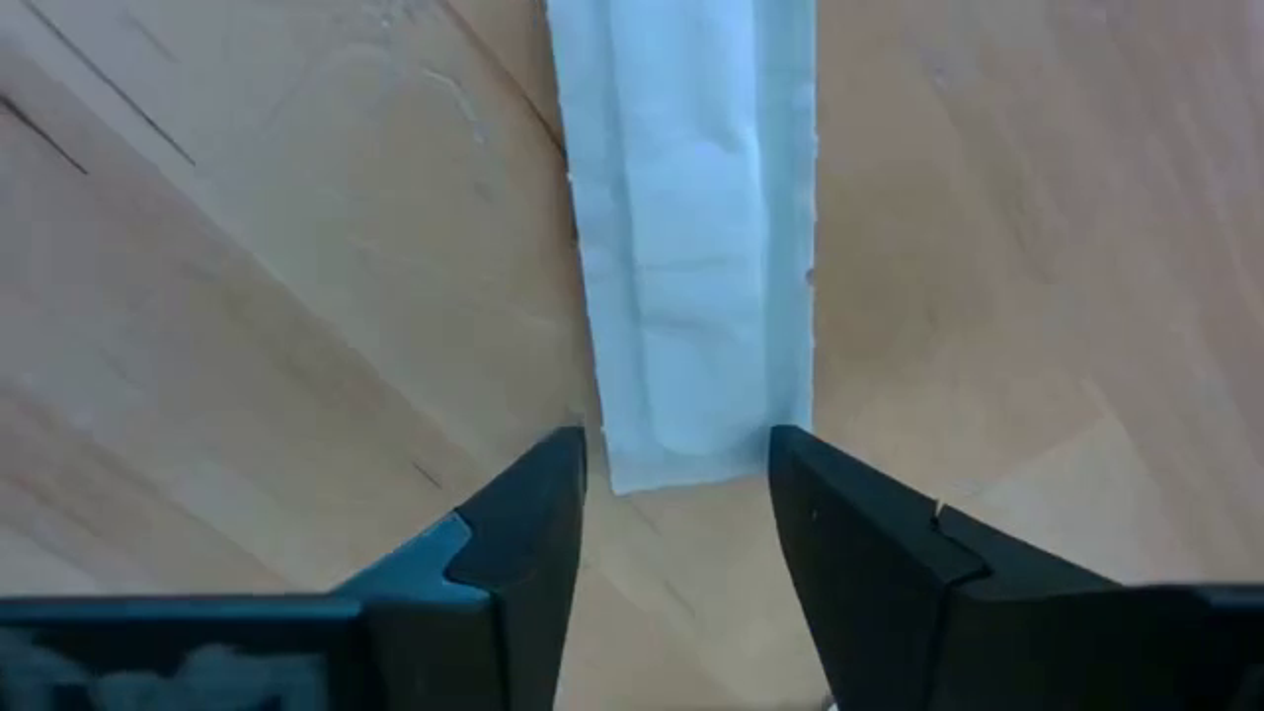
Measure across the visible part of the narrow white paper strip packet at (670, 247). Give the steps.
True size ≈ 3.3 cm
Edges: (581, 247), (814, 247)
Size in the image = 814 - 581 = 233 px
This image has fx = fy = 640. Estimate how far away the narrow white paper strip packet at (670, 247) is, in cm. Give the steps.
Depth = focal length · true size / size in the image = 640 · 3.3 / 233 = 9.1 cm
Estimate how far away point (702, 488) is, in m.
0.107
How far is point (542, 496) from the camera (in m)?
0.079
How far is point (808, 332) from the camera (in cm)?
9.7
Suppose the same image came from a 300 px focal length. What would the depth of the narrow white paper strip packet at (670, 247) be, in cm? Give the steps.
Depth = focal length · true size / size in the image = 300 · 3.3 / 233 = 4.2 cm
